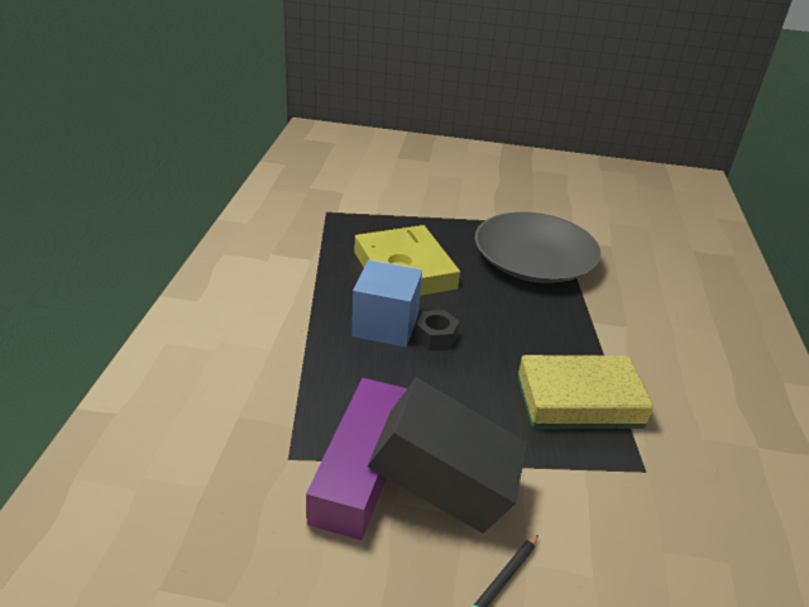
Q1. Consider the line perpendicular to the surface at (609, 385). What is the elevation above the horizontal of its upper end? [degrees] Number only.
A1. 90

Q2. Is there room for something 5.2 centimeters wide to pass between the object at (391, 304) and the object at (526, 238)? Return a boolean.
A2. True

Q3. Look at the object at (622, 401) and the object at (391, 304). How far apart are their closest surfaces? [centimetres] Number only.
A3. 11.2

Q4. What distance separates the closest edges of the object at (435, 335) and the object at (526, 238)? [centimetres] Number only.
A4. 10.0

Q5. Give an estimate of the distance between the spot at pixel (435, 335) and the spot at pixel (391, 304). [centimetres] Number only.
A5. 5.4

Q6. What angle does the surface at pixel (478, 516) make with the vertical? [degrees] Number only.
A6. 0

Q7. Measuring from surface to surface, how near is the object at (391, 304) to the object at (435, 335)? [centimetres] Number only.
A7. 0.5

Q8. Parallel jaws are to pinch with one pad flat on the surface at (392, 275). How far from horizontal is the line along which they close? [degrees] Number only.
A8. 90

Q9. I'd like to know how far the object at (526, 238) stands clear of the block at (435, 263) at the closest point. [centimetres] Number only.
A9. 3.8

